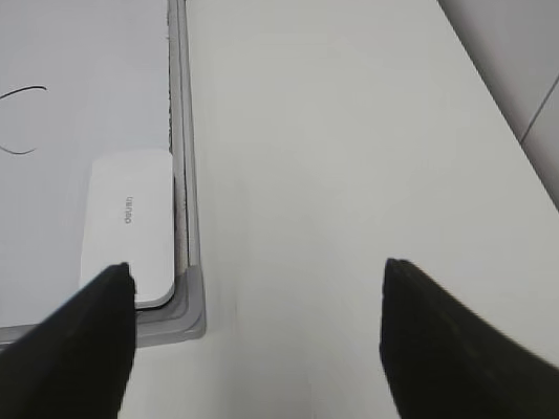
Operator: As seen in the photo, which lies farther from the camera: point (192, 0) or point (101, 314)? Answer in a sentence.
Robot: Between point (101, 314) and point (192, 0), the one that lies farther from the camera is point (192, 0).
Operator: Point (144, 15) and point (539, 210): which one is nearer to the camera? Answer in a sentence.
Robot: Checking point (144, 15) against point (539, 210), the one with less depth is point (539, 210).
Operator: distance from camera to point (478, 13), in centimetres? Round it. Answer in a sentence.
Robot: Point (478, 13) is at a depth of 52 cm.
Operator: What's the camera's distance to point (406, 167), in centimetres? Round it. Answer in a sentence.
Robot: The distance from the camera to point (406, 167) is 44 cm.
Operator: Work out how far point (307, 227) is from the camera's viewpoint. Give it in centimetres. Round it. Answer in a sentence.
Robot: Measured from the camera, point (307, 227) is 40 cm away.
